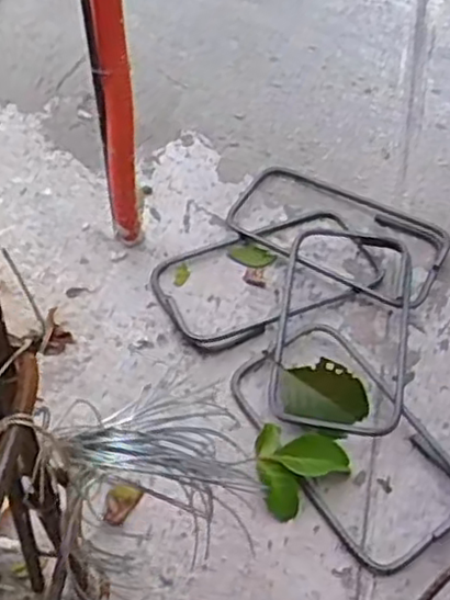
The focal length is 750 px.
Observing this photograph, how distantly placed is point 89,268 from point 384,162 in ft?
1.612

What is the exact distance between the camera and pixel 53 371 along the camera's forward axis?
0.939 metres

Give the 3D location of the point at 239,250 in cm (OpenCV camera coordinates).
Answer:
(2.1, -6.9, 104.6)

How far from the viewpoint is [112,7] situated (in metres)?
0.766

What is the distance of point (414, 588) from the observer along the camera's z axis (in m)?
0.798

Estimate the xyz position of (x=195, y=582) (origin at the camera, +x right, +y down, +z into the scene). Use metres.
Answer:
(-0.030, 0.298, 0.795)

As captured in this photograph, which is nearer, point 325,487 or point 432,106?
point 325,487

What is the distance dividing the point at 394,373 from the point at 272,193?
33.1 cm

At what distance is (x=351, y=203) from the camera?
3.656 feet

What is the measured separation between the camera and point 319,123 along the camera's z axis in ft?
3.994

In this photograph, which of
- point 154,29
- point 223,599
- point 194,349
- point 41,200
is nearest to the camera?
point 223,599

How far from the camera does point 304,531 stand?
83.1 centimetres

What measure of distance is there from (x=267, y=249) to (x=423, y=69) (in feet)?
1.743

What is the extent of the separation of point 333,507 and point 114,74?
1.773 ft

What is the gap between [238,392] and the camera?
932 millimetres

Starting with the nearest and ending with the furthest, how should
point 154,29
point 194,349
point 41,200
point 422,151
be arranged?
point 194,349 < point 41,200 < point 422,151 < point 154,29

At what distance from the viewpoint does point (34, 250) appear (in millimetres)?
1038

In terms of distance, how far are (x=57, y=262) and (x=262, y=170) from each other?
0.339 m

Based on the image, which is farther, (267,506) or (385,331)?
(385,331)

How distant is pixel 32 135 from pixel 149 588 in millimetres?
705

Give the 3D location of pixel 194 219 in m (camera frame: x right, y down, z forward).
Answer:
(-0.043, -0.116, 1.087)

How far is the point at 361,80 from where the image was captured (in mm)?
1298

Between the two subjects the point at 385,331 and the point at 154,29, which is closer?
the point at 385,331
